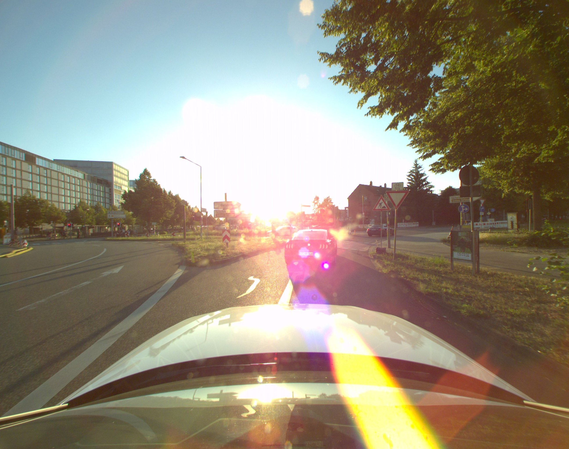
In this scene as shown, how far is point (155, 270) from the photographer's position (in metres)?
8.00

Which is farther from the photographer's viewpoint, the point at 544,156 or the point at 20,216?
the point at 20,216

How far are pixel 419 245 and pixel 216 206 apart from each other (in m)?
13.3

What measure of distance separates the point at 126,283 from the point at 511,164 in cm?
1768

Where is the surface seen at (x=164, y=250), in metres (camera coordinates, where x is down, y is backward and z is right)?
(1.97, -15.31, -8.88)

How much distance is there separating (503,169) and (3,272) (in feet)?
74.2

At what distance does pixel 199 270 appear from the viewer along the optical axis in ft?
26.1

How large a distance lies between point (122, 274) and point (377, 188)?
230ft

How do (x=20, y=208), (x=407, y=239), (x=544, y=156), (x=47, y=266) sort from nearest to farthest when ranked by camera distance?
(x=544, y=156)
(x=47, y=266)
(x=407, y=239)
(x=20, y=208)

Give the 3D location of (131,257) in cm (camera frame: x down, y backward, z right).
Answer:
(190, -1180, -871)

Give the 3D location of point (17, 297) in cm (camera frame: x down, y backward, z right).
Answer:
(170, -492, -626)

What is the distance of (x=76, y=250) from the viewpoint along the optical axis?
1610 centimetres

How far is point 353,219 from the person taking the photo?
66.7 m

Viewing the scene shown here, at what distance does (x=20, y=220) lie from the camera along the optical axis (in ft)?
183

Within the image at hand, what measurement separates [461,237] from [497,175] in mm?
10465

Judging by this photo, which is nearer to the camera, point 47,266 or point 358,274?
point 358,274

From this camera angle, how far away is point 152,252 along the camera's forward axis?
1451cm

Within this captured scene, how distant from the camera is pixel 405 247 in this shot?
1341 centimetres

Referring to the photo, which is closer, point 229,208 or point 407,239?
point 229,208

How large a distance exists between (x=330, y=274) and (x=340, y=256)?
4.00 meters

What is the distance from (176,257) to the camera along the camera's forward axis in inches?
467

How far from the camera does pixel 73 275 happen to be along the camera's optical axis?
23.6ft

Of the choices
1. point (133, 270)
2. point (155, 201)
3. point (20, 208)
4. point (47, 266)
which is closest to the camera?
point (133, 270)
